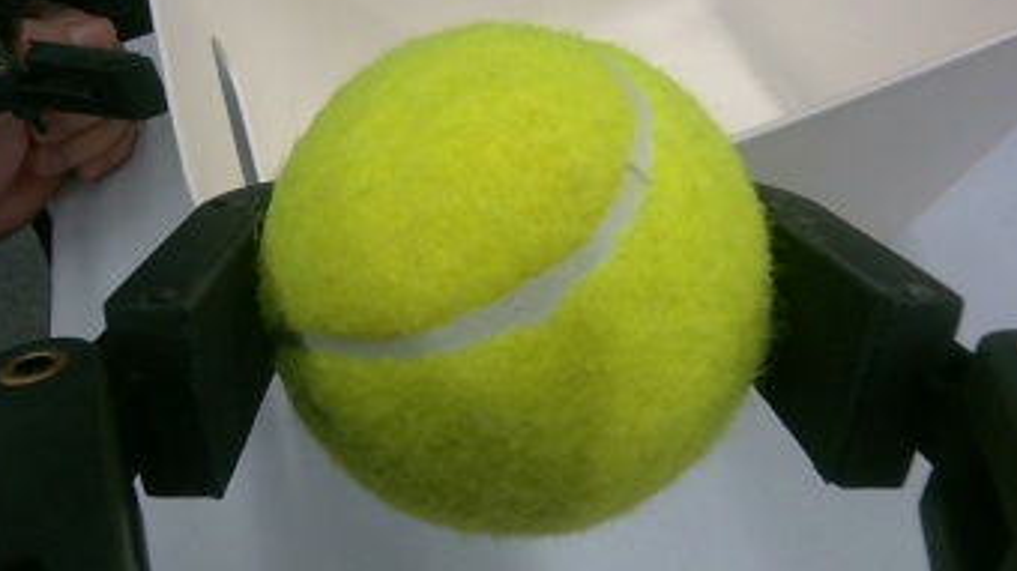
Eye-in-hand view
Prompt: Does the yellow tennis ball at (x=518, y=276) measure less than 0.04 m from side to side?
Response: no

